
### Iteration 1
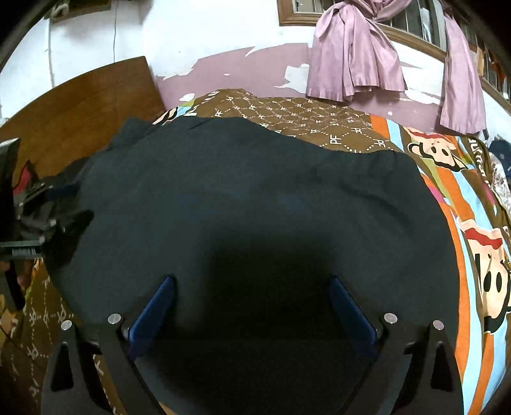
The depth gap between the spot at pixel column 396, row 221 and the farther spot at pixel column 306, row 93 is 0.663m.

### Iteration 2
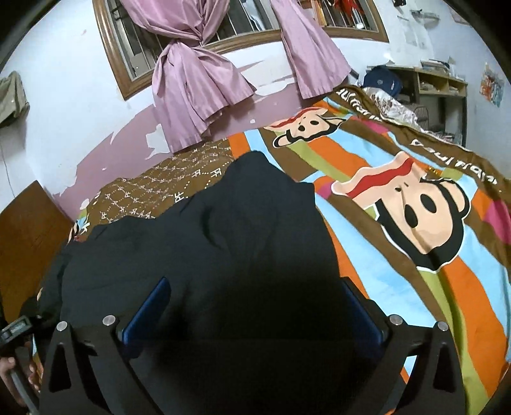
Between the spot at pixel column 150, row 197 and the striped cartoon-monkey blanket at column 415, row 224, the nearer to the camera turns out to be the striped cartoon-monkey blanket at column 415, row 224.
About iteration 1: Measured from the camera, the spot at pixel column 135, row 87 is 0.809m away.
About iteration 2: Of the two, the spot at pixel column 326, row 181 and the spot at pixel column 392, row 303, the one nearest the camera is the spot at pixel column 392, row 303.
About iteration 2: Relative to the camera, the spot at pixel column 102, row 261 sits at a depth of 0.185m.
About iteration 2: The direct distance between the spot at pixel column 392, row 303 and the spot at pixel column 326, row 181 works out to 0.284m.
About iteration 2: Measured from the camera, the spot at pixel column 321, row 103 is 0.819m away.
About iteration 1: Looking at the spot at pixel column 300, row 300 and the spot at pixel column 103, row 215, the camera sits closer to the spot at pixel column 300, row 300.
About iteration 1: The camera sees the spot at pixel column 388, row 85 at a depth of 0.559m.
